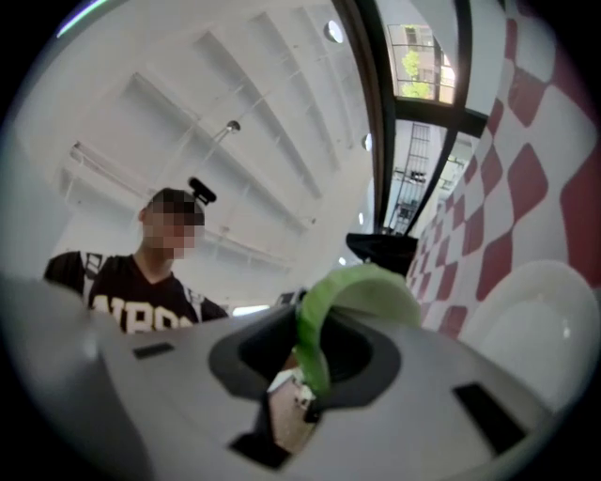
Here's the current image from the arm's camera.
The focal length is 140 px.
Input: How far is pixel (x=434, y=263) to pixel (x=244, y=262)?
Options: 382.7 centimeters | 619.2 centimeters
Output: 382.7 centimeters
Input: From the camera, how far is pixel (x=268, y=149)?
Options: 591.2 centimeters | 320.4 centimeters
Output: 320.4 centimeters
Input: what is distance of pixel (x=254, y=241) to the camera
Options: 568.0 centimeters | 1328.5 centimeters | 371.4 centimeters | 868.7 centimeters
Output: 371.4 centimeters
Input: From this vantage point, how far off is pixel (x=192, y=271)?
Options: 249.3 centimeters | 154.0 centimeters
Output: 249.3 centimeters
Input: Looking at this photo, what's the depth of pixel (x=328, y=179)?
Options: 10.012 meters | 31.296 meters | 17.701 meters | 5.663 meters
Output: 5.663 meters
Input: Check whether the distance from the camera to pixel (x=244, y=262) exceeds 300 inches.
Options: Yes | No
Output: No
